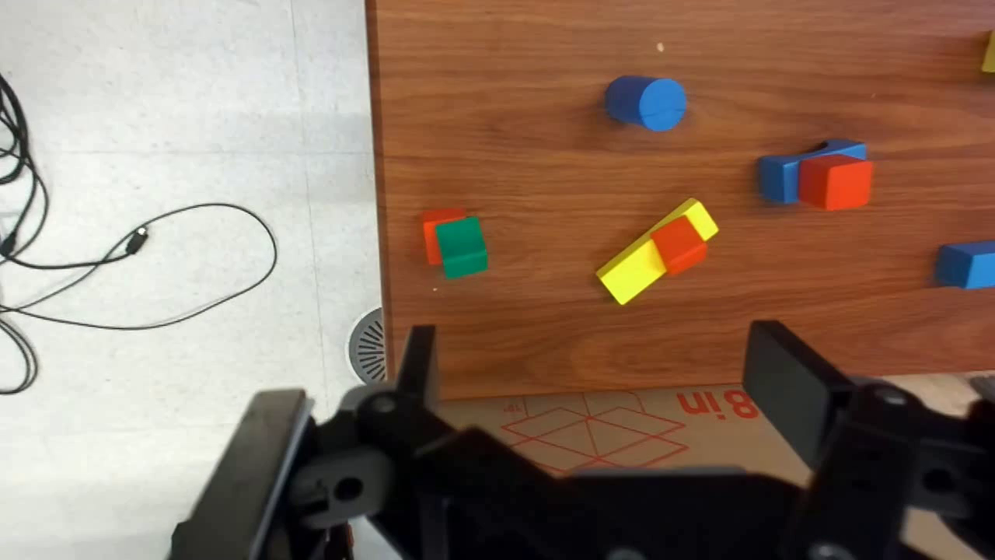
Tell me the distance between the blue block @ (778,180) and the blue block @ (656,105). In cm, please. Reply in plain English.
They're about 12.5 cm apart.
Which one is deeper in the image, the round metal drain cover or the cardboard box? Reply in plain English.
The round metal drain cover is more distant.
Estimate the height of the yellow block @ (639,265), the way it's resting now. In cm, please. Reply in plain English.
Its top is 1.6 cm up.
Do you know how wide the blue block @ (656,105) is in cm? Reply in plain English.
2.7 cm, roughly.
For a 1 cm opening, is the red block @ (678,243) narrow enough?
no
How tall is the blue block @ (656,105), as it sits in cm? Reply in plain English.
Its top is 6.2 cm up.
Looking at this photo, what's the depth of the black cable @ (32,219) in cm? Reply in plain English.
Depth: 104.8 cm.
